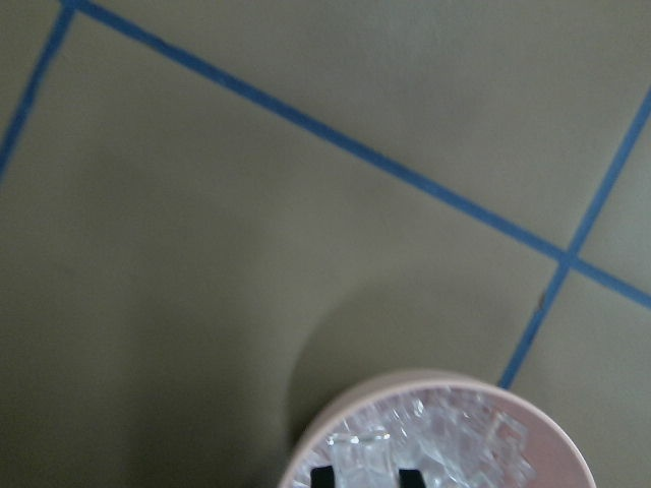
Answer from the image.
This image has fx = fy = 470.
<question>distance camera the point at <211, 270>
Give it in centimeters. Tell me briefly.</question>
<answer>Along the camera's viewing axis, the point at <211, 270> is 34.7cm out.</answer>
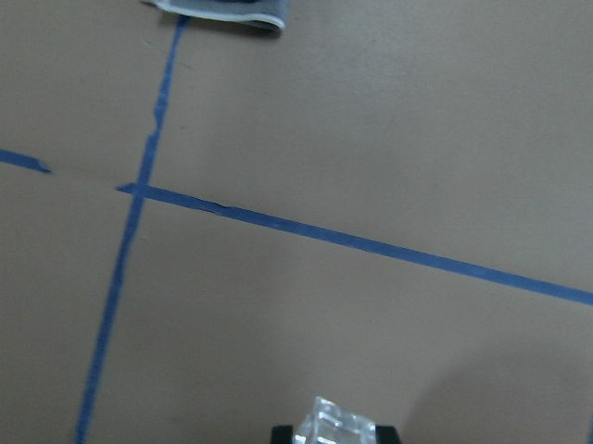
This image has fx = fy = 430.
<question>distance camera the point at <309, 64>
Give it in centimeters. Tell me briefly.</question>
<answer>Along the camera's viewing axis, the point at <309, 64> is 35.4cm out.</answer>
